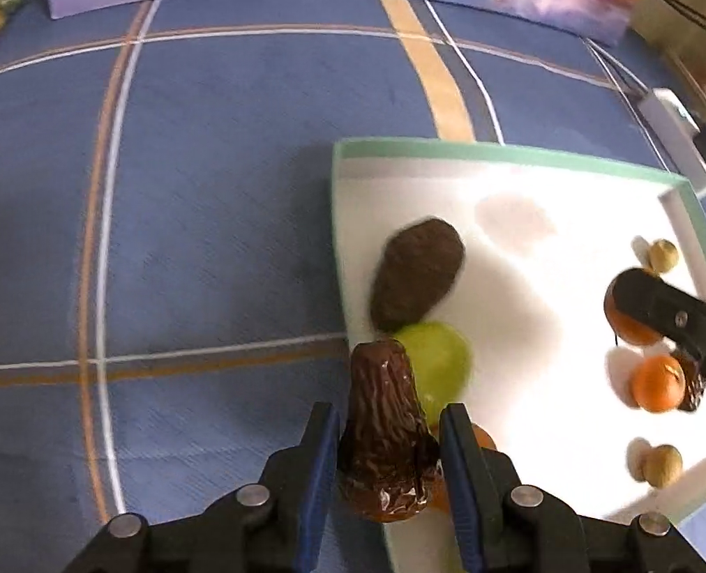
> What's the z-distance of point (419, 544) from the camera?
16.3 cm
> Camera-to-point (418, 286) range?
18.4 cm
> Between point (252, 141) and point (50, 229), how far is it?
12.3 cm
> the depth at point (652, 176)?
26.0 cm
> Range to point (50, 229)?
18.5 cm
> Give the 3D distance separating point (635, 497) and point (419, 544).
13.8 cm
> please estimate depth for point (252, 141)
22.6 cm
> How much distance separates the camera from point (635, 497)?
18.8 cm
